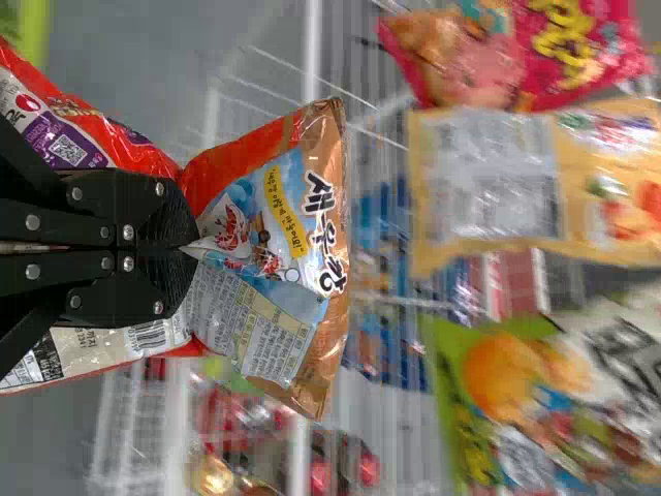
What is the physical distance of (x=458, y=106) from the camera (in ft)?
1.346

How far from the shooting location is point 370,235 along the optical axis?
0.529 m

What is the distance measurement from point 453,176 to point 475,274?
14.8 centimetres

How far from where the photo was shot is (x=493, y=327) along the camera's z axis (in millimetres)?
381

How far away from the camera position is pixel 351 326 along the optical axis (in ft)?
1.682

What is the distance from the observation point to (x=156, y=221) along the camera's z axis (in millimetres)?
146

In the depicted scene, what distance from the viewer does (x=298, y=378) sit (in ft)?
0.559

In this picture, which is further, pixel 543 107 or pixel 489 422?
pixel 543 107

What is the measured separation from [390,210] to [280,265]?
0.380 m

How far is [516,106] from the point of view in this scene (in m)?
0.427

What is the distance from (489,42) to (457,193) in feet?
0.565

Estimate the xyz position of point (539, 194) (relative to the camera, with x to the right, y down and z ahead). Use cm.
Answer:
(17.3, -4.3, 34.3)

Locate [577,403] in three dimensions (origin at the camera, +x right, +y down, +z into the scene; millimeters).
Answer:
(192, 125, 320)

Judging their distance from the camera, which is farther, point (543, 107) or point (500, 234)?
point (543, 107)

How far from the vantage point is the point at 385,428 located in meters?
0.483

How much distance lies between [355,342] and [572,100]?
0.361 metres
